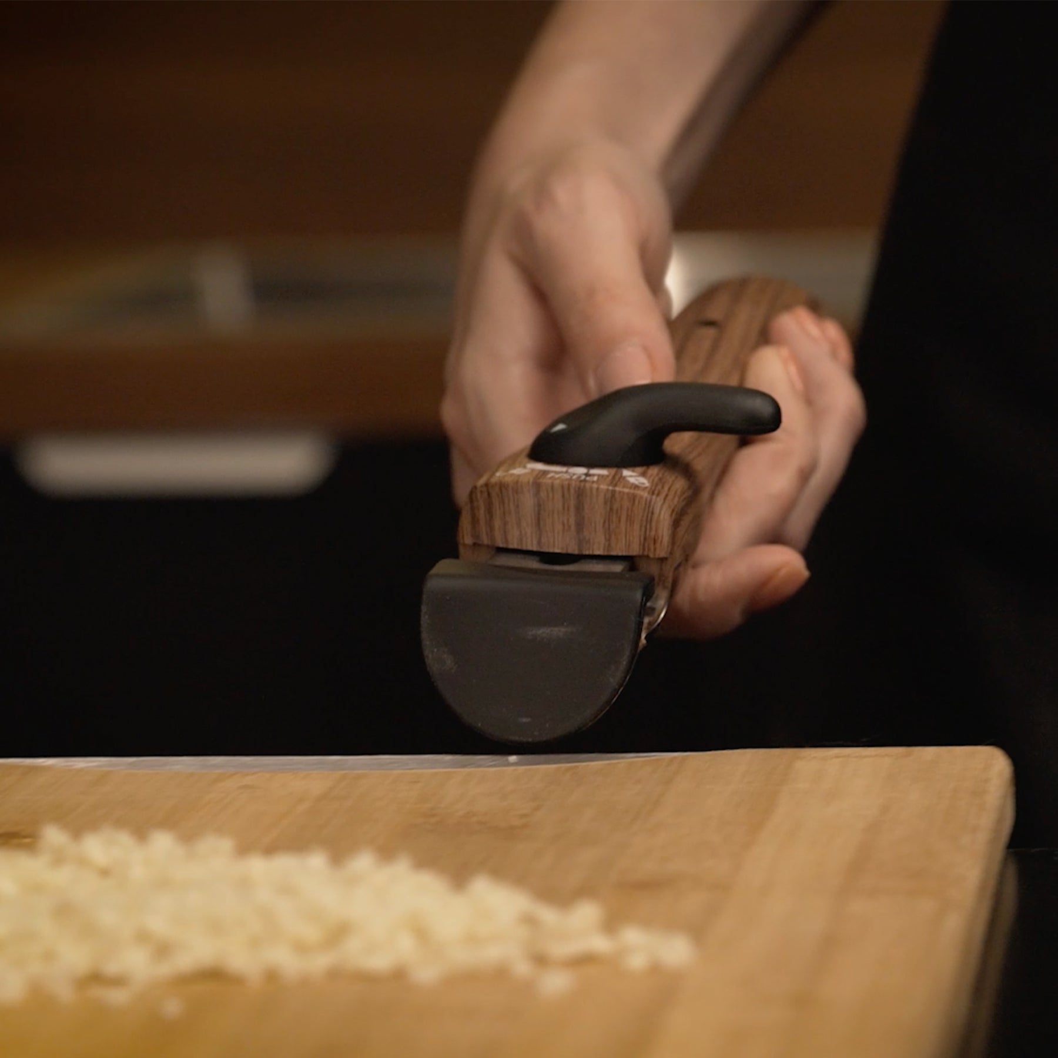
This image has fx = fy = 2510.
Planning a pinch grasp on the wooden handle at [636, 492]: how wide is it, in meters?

0.042 m

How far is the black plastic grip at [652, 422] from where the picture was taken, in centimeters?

55.5 cm

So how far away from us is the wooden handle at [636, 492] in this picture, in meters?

0.542 m

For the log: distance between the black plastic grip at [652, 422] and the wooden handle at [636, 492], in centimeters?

2.1 cm

